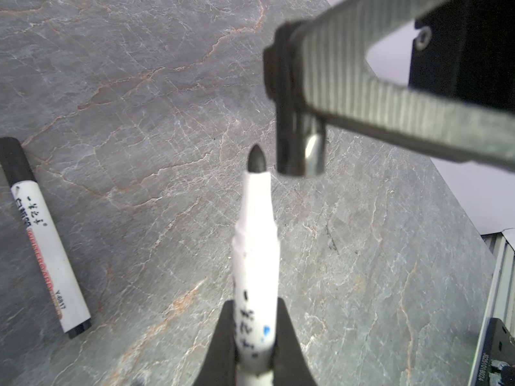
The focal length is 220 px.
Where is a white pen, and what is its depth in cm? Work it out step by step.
Position in the image: (254, 242)
Endpoints: (232, 265), (279, 264)
Size in the image = √((279 − 232)² + (265 − 264)²) = 47 px
Physical size ≈ 1.3 cm
Distance from the camera = focal length × physical size / size in the image = 220 × 1.3 / 47 = 6.1 cm
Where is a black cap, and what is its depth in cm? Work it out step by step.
Position in the image: (10, 151)
Endpoints: (4, 137), (22, 181)
Size in the image = √((22 − 4)² + (181 − 137)²) = 48 px
Physical size ≈ 3.3 cm
Distance from the camera = focal length × physical size / size in the image = 220 × 3.3 / 48 = 15.1 cm
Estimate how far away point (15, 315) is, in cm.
13.5
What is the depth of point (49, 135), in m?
0.174
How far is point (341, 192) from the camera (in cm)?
29.7
